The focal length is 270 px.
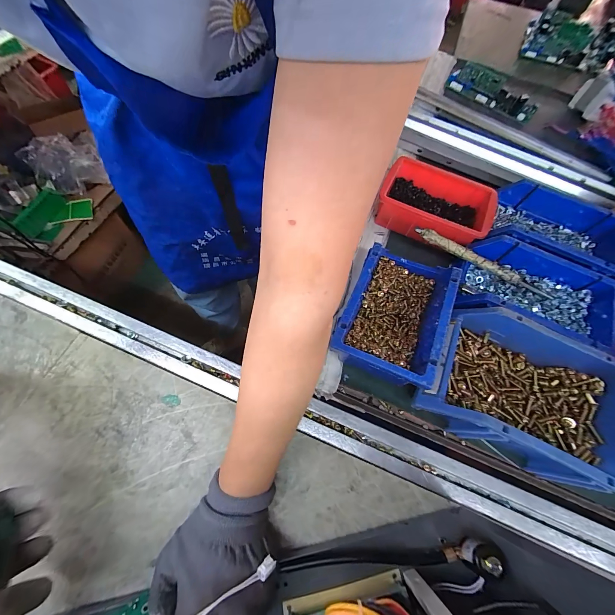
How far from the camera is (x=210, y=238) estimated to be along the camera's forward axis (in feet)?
1.799

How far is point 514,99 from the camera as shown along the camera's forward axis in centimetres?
51.7

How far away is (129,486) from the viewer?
0.285 m

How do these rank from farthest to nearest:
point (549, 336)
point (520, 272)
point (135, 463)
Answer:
1. point (520, 272)
2. point (135, 463)
3. point (549, 336)

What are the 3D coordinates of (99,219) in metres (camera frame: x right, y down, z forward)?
(-0.705, -0.297, 0.912)

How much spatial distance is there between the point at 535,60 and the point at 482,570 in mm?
1201

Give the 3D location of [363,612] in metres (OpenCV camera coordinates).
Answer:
(0.036, 0.195, 0.172)

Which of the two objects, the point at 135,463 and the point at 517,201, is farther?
the point at 517,201

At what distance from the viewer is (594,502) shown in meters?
0.281

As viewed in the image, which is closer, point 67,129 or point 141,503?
point 141,503

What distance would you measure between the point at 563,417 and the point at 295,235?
1.099 feet

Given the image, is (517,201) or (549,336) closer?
(549,336)

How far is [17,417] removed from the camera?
1.008ft

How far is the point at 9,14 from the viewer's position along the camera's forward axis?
16.5 cm

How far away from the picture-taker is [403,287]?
1.118 ft

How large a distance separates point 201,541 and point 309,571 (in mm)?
115

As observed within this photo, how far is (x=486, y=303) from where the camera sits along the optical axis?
0.295 meters

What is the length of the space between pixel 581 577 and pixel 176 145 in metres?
0.421

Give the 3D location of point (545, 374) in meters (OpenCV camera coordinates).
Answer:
(0.263, 0.074, 0.298)

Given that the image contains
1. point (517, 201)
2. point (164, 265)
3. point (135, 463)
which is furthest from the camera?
point (164, 265)

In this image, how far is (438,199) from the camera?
0.421 metres

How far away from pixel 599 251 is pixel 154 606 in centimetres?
60.2

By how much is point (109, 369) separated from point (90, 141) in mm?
973
